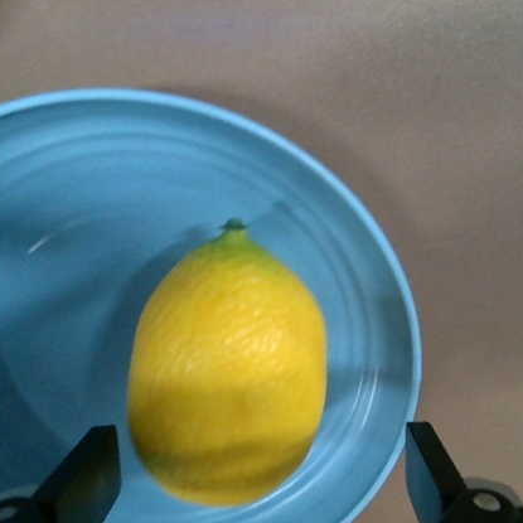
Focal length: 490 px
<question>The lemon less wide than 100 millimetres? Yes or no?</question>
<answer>yes</answer>
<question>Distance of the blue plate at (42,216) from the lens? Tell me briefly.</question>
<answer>It's roughly 162 millimetres from the lens.</answer>
